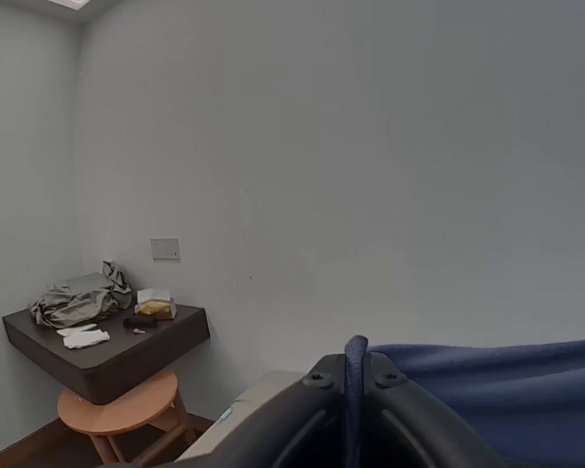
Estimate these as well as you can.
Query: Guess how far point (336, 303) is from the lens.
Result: 1.111 metres
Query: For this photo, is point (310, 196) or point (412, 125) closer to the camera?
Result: point (412, 125)
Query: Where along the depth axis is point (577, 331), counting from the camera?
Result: 0.767 metres
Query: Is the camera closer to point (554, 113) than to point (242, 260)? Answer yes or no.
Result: yes
